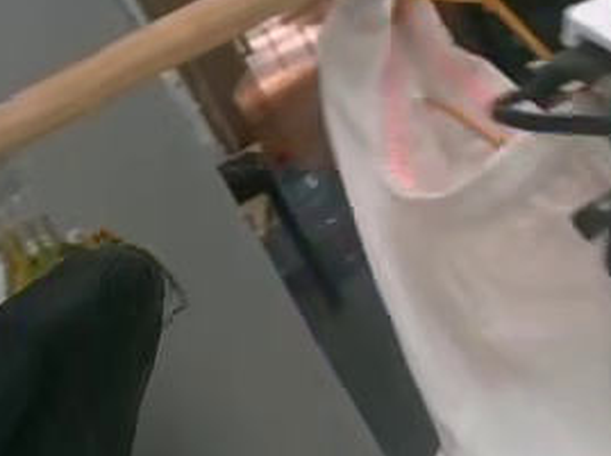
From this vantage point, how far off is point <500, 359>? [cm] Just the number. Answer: 46.0
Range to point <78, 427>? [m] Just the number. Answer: 0.080
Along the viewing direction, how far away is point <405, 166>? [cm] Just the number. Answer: 44.5
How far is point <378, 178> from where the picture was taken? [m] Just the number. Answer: 0.444
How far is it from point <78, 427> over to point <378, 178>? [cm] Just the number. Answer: 37.1
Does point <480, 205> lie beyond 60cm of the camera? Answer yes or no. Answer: no
